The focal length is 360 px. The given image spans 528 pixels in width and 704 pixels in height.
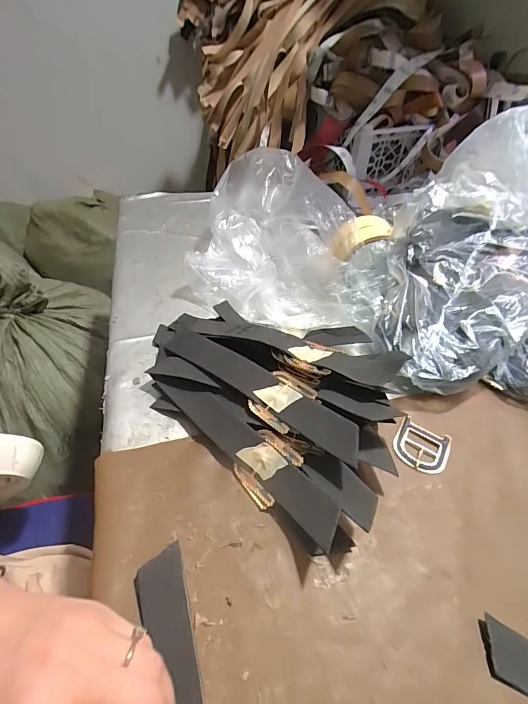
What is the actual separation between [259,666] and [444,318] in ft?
1.116

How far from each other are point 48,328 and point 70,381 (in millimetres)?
135

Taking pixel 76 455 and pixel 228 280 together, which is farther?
pixel 76 455

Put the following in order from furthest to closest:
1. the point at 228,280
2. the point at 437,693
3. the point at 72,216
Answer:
the point at 72,216, the point at 228,280, the point at 437,693

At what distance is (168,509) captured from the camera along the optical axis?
294mm

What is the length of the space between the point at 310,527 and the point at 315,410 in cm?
9.0

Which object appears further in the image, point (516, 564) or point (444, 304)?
point (444, 304)

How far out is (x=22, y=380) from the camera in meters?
0.722

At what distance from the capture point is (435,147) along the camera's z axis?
656 millimetres

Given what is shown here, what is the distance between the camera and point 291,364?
335 millimetres

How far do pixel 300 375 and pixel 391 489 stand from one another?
12.7 cm

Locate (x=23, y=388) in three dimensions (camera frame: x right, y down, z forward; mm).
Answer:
(-476, 73, 719)

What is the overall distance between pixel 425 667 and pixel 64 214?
1307mm

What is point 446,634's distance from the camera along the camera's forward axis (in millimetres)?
254

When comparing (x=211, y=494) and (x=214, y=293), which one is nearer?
(x=211, y=494)

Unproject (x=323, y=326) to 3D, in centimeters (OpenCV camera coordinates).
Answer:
(7.1, -3.0, 43.1)

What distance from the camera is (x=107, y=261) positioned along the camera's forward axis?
1.127 m

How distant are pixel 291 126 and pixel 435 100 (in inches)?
10.93

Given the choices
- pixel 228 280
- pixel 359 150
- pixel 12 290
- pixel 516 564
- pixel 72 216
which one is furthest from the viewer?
pixel 72 216

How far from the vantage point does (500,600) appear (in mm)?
268

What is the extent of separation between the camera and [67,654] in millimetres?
175

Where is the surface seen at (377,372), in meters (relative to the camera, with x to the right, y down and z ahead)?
(0.097, 0.017, 0.310)

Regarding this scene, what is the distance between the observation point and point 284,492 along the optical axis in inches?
11.42
